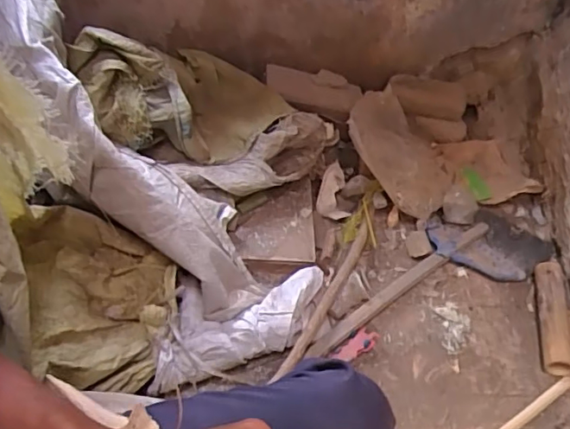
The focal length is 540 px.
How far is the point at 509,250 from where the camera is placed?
1.265 metres

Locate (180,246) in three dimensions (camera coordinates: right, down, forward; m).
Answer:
(-0.188, 0.057, 0.975)

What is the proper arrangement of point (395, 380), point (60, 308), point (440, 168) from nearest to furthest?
point (60, 308) → point (395, 380) → point (440, 168)

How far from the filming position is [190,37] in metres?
1.434

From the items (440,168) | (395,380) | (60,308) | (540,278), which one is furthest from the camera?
(440,168)

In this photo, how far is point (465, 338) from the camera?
1136 millimetres

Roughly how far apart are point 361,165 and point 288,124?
0.201 metres

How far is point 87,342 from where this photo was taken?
97.5cm

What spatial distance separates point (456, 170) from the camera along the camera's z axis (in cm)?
136.8

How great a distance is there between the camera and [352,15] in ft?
4.453

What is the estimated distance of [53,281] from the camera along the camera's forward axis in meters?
0.985

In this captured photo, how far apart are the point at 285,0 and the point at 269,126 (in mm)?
347

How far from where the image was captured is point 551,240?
50.83 inches

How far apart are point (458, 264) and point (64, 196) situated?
857mm

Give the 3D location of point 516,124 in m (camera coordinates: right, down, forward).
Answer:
(0.629, -0.245, 1.465)

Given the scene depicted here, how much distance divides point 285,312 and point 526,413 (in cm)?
50.2

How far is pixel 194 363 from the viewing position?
38.81 inches

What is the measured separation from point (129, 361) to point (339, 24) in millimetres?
954

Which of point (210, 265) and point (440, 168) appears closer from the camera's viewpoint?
point (210, 265)

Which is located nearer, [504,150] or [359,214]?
[359,214]

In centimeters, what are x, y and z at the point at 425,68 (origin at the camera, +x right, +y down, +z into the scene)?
(37.3, -38.6, 143.4)

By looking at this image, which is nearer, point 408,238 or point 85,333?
point 85,333

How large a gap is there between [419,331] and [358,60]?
0.734 metres
